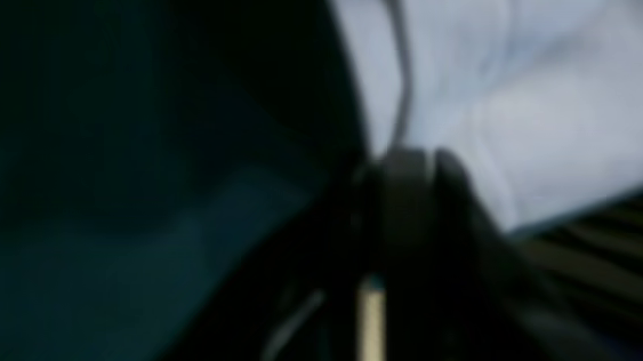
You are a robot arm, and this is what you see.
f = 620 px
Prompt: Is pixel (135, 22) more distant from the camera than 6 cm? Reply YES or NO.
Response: YES

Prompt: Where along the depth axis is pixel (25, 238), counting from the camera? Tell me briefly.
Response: The range from the camera to pixel (25, 238) is 11.5 cm.

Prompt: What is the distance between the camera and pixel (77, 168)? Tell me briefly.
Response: Looking through the camera, pixel (77, 168) is about 11.6 cm away.

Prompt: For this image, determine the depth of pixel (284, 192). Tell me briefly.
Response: From where the picture was taken, pixel (284, 192) is about 13.3 cm away.

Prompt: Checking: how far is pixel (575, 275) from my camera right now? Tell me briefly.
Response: The range from the camera to pixel (575, 275) is 37.6 cm.

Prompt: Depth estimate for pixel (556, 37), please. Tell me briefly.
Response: Pixel (556, 37) sits 15.8 cm from the camera.

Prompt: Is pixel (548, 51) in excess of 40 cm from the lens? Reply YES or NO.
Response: NO

